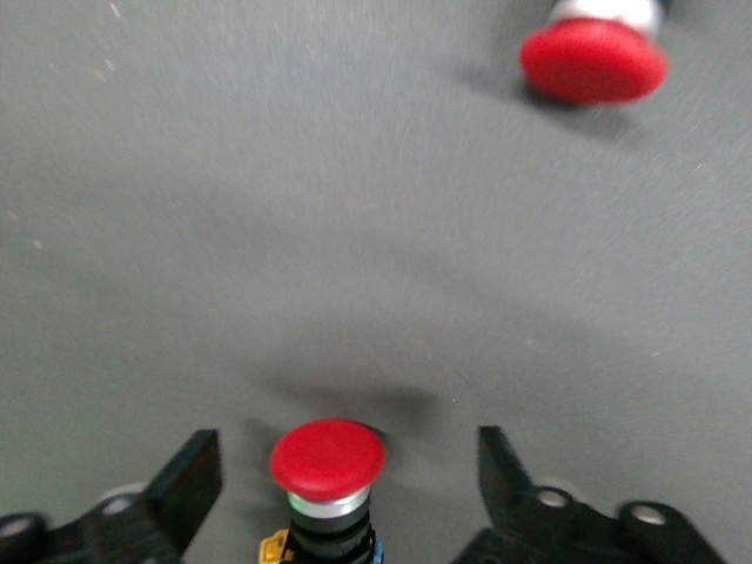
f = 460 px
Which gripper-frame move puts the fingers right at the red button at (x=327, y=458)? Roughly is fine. It needs 7 mm to the left, 7 mm up and 15 mm back.
